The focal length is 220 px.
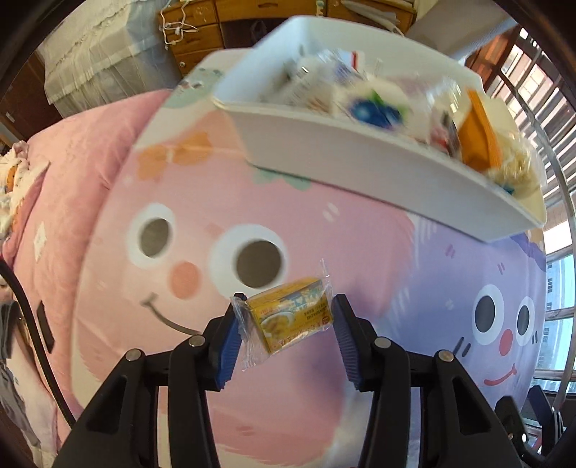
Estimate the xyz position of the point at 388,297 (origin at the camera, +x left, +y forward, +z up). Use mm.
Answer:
(-83, 164, -43)

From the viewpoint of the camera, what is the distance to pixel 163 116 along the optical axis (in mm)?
243

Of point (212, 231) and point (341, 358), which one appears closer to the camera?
point (341, 358)

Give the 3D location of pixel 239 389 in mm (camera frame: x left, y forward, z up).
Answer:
(38, 150, -118)

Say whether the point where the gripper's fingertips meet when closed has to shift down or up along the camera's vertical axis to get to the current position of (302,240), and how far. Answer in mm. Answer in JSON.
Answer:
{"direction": "up", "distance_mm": 38}

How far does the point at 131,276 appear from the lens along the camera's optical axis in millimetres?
180

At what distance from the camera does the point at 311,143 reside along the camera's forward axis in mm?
157

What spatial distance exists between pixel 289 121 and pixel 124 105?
26.89 inches

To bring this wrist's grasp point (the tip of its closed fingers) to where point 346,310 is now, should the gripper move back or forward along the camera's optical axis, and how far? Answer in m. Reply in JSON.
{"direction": "back", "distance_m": 0.033}

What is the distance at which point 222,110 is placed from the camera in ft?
0.470

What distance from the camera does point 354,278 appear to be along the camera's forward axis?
0.560 feet

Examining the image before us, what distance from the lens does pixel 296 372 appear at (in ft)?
0.499

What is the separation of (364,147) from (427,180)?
59mm

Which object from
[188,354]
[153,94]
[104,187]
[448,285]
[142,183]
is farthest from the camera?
[153,94]

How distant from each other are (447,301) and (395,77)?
12.76 inches

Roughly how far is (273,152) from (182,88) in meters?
0.243

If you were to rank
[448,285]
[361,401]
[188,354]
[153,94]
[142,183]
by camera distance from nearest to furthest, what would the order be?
[188,354]
[361,401]
[448,285]
[142,183]
[153,94]

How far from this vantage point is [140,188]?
20.9 centimetres

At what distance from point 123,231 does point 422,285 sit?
0.301 metres

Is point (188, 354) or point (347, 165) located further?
point (347, 165)

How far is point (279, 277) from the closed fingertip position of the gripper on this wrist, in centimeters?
4.5

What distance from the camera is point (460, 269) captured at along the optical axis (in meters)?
0.165

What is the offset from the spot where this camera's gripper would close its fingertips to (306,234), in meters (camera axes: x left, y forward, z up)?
(-0.017, 0.052, 0.042)

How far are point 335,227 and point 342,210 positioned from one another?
1.8cm

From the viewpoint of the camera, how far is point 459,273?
0.540 ft

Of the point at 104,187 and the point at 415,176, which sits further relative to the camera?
the point at 104,187

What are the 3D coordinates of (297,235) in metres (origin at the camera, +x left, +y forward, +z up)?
(-0.009, 0.183, 0.007)
